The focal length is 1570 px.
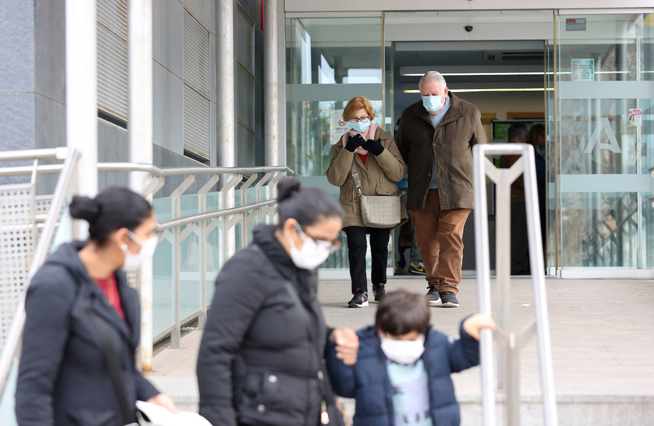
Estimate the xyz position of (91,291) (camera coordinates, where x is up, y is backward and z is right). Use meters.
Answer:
(-0.21, -4.21, -0.63)

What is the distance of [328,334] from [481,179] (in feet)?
3.07

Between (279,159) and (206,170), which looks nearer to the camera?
(206,170)

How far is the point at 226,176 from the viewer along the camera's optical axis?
13352 mm

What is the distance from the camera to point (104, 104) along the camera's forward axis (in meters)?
9.90

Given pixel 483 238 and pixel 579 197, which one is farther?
pixel 579 197

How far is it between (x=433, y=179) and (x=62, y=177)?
648 centimetres

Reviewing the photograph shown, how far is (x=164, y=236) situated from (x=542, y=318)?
369cm

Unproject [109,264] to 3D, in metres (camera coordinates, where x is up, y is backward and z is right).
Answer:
(-0.14, -4.34, -0.60)

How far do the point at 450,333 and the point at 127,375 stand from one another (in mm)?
6041

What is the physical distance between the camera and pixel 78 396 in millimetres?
4187

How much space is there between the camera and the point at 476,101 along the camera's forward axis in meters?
26.2

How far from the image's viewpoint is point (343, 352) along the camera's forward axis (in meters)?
5.06

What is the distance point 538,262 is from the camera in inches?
215

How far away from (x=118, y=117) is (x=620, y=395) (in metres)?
4.45

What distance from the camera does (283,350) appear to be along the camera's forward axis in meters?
4.55

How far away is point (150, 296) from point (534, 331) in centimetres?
309

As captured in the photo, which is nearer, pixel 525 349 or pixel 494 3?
pixel 525 349

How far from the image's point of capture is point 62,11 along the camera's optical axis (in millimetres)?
8969

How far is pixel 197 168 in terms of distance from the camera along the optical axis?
9.05 meters

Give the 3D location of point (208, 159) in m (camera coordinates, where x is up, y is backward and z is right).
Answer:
(0.52, -15.41, -1.16)

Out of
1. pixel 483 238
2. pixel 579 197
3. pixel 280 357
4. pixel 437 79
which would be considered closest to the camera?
pixel 280 357

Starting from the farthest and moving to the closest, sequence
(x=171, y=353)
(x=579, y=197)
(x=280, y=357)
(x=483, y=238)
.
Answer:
1. (x=579, y=197)
2. (x=171, y=353)
3. (x=483, y=238)
4. (x=280, y=357)
